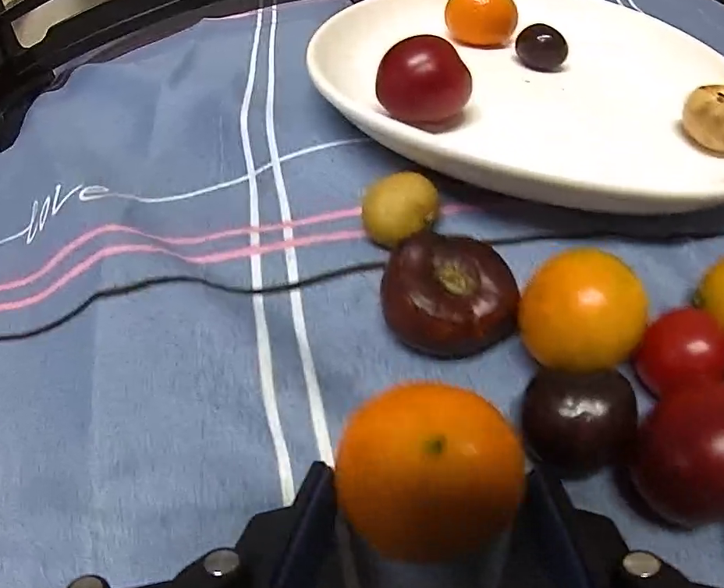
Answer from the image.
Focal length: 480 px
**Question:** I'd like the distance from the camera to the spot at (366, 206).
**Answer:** 0.166 m.

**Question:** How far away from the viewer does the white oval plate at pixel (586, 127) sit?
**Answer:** 0.206 m.

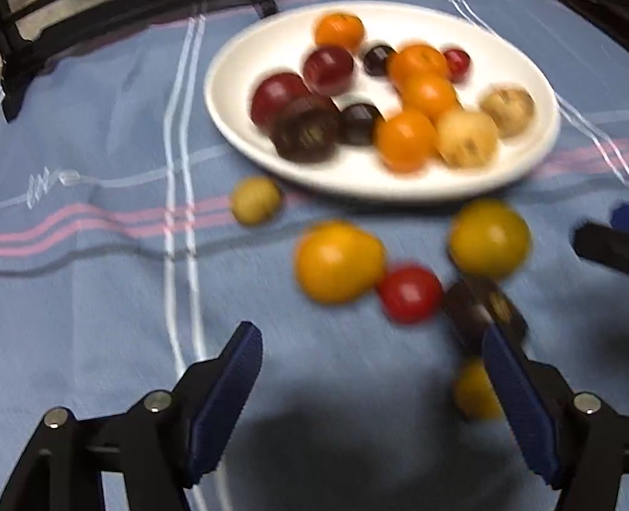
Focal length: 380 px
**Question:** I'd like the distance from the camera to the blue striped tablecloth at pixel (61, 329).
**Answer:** 0.178 m.

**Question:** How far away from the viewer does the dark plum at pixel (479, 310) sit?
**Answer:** 0.134 m.

